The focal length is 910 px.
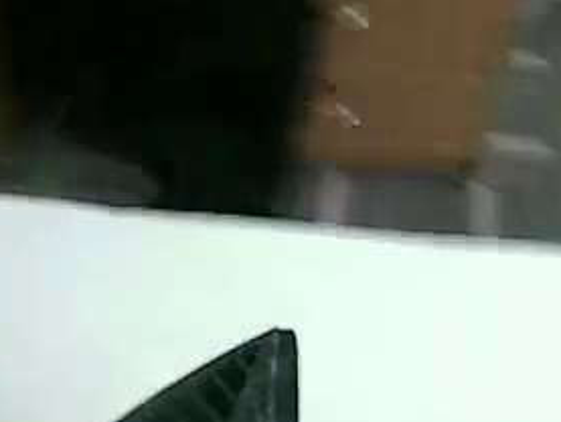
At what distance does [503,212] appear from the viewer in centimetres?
156.7

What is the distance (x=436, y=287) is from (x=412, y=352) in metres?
0.04

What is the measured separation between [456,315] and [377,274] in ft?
0.15

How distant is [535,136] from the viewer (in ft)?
5.53

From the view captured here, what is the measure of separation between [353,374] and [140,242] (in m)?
0.14

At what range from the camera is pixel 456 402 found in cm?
41.8

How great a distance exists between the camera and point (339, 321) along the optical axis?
450 mm

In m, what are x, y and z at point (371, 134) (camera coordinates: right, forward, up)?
(0.150, 1.497, 0.125)

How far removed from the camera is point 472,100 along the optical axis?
143.1 centimetres

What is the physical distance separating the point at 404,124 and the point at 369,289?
1.04 metres

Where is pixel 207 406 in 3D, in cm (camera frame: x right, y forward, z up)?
(-0.9, 11.3, -2.4)

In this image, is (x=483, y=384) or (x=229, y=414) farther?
(x=483, y=384)

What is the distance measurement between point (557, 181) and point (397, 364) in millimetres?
1264

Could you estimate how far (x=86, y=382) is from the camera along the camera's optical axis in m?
0.43

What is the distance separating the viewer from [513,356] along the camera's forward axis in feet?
1.42

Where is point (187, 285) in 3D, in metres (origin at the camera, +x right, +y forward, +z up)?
(-0.047, 0.469, -0.038)

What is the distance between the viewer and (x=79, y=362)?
0.44 m

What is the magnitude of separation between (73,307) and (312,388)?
0.13m

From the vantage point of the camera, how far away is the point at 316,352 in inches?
17.32
